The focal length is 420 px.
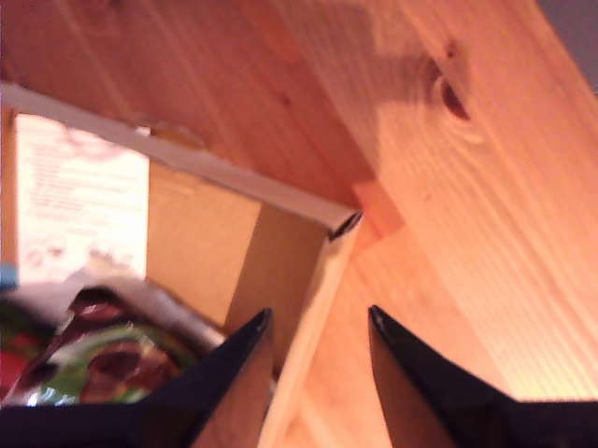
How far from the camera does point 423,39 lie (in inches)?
6.85

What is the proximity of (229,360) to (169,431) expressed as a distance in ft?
0.11

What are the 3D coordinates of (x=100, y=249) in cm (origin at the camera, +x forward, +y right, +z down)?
(22.4, -10.8, 1.1)

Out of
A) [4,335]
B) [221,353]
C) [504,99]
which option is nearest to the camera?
[221,353]

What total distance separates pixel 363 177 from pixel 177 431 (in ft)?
0.46

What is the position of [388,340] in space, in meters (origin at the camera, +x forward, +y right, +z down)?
(0.106, 0.021, 0.028)

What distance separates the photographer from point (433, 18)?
0.17 metres

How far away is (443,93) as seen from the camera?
17.5cm

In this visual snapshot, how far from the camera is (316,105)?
188 millimetres

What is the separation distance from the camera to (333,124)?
0.615 feet

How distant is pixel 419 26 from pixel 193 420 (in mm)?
167

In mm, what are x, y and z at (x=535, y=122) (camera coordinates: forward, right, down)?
(168, 91, -42)

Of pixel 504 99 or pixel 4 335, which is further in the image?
pixel 4 335

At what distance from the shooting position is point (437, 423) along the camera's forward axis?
0.254ft

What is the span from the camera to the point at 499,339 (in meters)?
0.18

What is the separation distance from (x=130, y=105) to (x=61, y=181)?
0.06 metres

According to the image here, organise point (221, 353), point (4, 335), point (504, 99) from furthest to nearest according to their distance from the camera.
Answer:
point (4, 335), point (504, 99), point (221, 353)

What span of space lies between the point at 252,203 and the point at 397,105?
0.08 m

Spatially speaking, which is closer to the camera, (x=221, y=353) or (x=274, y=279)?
(x=221, y=353)

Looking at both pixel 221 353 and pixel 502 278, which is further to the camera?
pixel 502 278

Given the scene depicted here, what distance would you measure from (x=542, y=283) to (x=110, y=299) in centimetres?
19.6

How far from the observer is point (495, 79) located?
6.66 inches

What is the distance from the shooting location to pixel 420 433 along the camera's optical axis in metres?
0.09
